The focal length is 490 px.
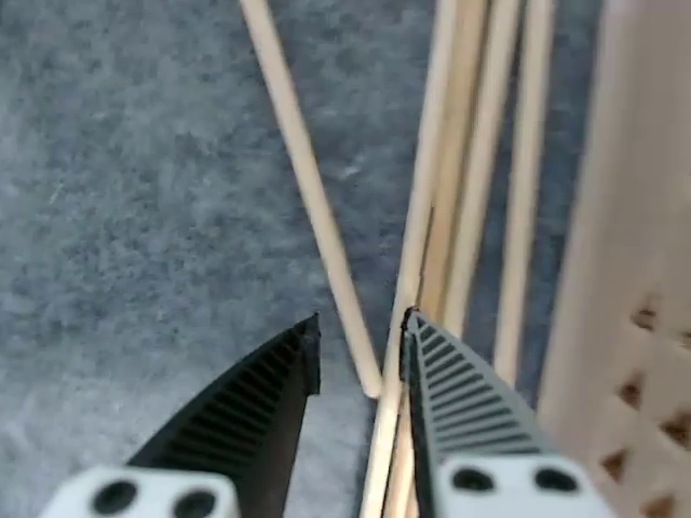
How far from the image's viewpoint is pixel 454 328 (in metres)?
0.13

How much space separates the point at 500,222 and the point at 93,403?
0.12 metres

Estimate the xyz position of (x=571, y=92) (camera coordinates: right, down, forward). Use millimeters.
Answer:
(57, -42, 125)

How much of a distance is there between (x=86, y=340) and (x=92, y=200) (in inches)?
1.56

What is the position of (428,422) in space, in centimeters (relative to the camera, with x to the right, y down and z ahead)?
(1.5, 3.0, 9.0)

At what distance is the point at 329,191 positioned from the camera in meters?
0.13

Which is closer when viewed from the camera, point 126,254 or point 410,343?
point 410,343

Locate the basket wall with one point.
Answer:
(632,260)

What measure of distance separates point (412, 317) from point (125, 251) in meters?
0.08

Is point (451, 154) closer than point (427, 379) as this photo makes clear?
No

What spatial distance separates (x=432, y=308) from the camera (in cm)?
13.2

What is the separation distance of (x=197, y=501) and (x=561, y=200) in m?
0.11

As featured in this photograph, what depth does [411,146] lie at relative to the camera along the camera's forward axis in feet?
0.42

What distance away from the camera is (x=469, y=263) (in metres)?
0.13

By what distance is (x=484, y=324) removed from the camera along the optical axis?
0.431 ft

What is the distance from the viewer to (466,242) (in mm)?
129

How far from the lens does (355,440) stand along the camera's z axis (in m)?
0.14
